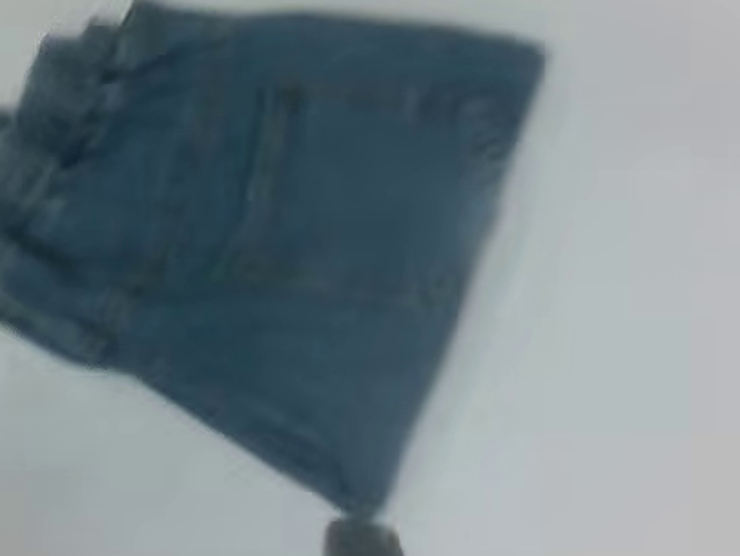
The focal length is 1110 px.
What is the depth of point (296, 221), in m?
0.60
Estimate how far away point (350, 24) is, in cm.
62.8
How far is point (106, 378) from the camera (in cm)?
61.4
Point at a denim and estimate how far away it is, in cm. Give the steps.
Position in the image: (234, 210)
Edge pixels: (8, 107), (464, 288)
Size in pixels = sqrt((464 - 8)^2 + (288 - 107)^2) = 491 px
Physical size ≈ 28.9 cm
Depth = focal length * physical size / size in pixels = 1110 * 28.9 / 491 = 65.3 cm
